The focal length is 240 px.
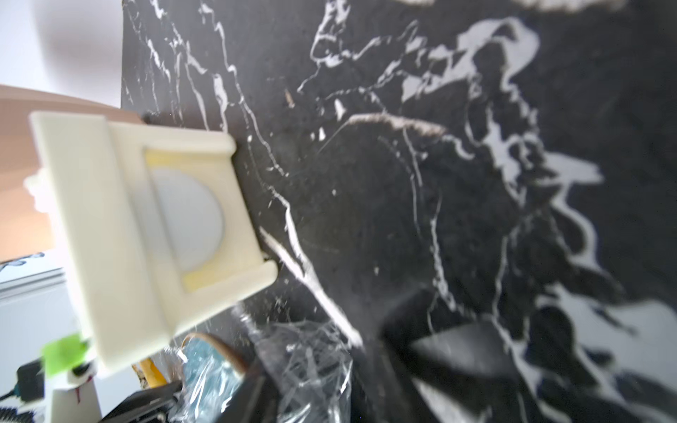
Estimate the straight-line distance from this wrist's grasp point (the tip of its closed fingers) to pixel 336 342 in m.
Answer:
0.02

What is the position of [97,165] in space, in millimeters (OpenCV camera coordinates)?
(-83, -17, 85)

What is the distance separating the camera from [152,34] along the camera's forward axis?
0.19 meters

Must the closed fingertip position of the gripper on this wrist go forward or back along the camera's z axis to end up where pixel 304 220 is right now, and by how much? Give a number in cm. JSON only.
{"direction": "forward", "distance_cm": 2.0}

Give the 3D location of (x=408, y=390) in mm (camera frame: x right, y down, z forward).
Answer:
(23, 47, 68)

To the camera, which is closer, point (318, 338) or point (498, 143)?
point (498, 143)

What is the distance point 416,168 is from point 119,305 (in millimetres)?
108

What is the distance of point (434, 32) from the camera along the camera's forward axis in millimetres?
65

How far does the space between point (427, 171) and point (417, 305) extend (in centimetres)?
4.4

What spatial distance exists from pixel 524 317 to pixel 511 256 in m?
0.02

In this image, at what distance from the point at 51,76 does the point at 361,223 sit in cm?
42.1

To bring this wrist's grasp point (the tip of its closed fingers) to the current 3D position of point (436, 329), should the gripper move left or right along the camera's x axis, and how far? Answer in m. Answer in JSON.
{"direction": "right", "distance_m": 0.037}

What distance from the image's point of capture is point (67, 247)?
75mm

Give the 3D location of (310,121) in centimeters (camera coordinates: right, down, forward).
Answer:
(-0.7, -3.7, 10.0)

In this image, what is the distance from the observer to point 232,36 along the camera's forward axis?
0.12 metres

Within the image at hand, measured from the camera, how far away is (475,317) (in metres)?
0.07

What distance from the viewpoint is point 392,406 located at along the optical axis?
0.06 metres

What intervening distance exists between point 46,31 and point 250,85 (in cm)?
30.6

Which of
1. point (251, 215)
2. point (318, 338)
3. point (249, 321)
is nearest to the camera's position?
point (318, 338)

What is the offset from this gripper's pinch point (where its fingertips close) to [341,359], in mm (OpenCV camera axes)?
(6, 11, 14)

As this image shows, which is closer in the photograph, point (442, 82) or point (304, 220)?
point (442, 82)

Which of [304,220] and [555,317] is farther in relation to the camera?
[304,220]

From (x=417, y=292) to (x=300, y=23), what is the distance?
0.11 meters

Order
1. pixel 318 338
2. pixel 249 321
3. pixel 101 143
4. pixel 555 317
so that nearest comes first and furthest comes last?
pixel 555 317 → pixel 101 143 → pixel 318 338 → pixel 249 321

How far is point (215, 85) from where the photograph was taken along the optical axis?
14.5cm

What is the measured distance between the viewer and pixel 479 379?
0.08 metres

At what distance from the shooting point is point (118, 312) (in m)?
0.08
